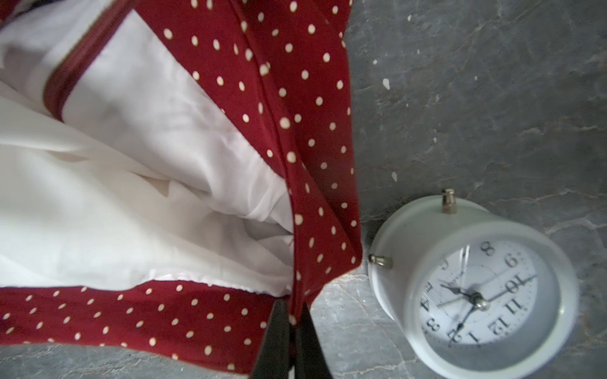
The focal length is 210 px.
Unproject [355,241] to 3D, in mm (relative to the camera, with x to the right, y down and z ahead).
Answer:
(36, 28, 123)

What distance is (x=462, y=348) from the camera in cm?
11.7

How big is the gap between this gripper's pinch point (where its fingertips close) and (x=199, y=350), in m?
0.067

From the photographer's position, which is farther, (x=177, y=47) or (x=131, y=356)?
(x=131, y=356)

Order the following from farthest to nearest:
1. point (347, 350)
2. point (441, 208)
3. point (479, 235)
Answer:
point (347, 350), point (441, 208), point (479, 235)

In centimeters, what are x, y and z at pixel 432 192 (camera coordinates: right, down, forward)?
(9.5, 0.2, 14.4)

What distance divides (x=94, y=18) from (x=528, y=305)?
0.281m

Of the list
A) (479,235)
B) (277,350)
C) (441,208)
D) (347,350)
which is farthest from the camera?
(347,350)

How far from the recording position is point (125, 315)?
0.130 metres

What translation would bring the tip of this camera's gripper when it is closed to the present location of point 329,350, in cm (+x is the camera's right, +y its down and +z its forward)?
(2.8, 6.4, 6.7)

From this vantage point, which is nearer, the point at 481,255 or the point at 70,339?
the point at 481,255

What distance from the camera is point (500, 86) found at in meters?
0.133

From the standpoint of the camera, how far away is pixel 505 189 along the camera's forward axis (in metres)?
0.140

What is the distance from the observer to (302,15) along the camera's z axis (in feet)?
0.381

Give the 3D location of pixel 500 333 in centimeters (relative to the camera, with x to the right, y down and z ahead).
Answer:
(11.2, 7.2, 11.4)

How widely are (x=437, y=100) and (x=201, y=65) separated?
0.483 feet

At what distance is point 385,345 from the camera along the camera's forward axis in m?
0.159

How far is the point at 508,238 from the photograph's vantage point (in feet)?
0.318

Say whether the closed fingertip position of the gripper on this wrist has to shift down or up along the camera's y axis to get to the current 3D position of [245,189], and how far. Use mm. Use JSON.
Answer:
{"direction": "up", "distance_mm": 51}

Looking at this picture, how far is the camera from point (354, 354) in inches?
6.36

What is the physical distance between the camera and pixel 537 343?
108 millimetres

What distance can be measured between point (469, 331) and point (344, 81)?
0.143 m

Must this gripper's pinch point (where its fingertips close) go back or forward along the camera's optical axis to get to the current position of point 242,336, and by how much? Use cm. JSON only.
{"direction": "forward", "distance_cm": 2.4}

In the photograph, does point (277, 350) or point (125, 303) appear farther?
point (125, 303)

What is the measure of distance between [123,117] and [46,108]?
44mm

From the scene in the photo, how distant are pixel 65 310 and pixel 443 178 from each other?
25.6cm

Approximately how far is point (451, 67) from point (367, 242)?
0.387ft
